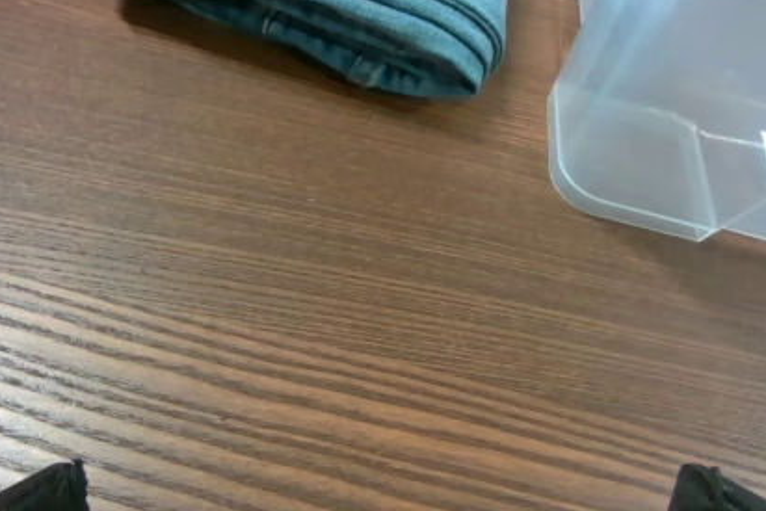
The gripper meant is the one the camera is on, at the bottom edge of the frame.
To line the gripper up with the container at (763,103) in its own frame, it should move 127mm to the right and 38mm up.
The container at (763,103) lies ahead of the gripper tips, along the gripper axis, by 134mm.
